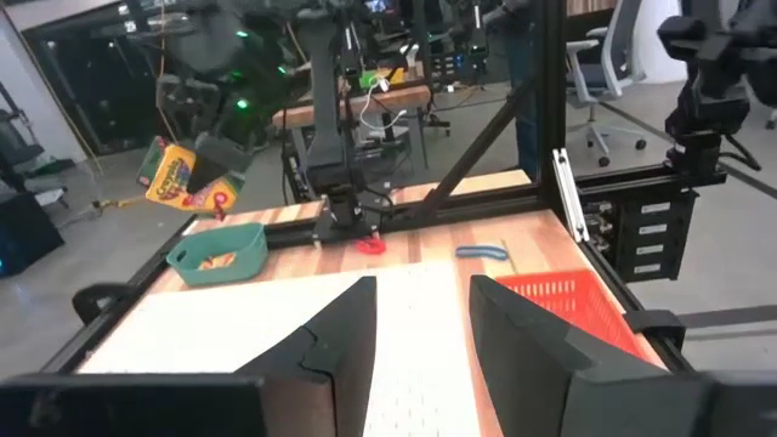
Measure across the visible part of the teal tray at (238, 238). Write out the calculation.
True size: about 15.9 cm
Edges: (170, 264), (265, 248)
Size in the image = sqrt((265 - 170)^2 + (264 - 248)^2) = 96 px
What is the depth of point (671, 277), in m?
0.72
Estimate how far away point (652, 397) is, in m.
0.04
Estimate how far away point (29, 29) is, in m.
3.91
